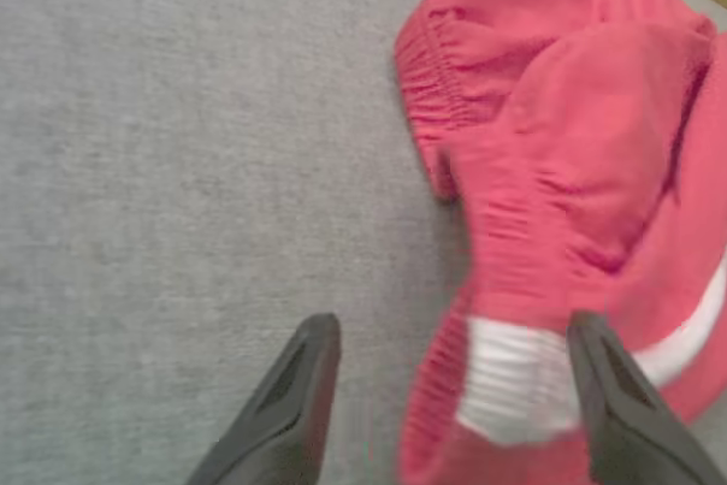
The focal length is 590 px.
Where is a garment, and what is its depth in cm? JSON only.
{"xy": [607, 151], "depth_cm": 15.6}
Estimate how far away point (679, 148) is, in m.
0.20
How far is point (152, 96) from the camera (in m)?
0.14
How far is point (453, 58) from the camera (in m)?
0.18
